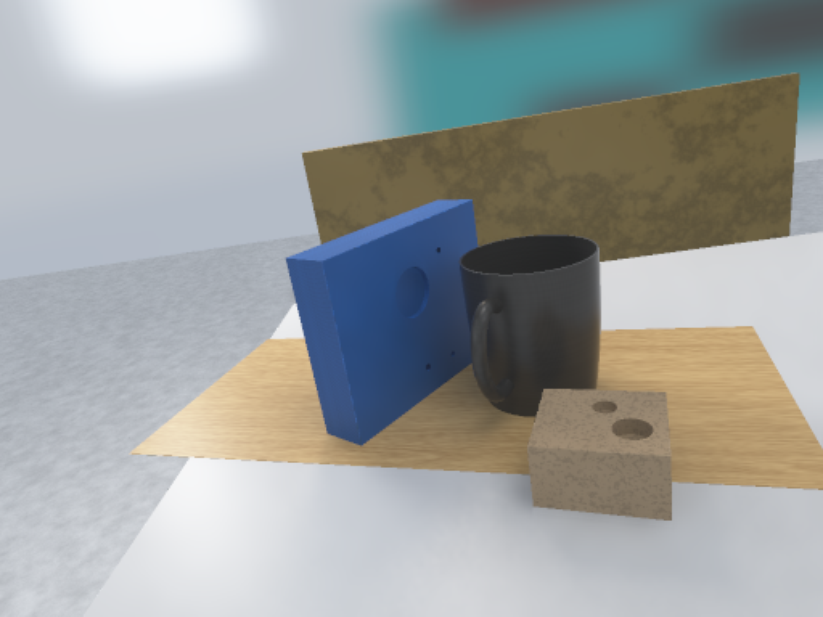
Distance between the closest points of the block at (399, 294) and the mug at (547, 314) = 2.4 cm
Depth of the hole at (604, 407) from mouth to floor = 0.6 cm
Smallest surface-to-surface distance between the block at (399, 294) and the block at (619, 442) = 10.7 cm
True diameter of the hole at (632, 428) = 2.0 cm
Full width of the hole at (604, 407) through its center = 1.3 cm
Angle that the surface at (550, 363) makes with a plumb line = 4 degrees
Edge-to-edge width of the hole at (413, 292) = 3.7 cm
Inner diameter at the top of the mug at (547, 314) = 8.9 cm
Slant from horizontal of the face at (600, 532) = 0 degrees
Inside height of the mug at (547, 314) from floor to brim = 10.0 cm
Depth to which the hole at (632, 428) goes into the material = 1.0 cm
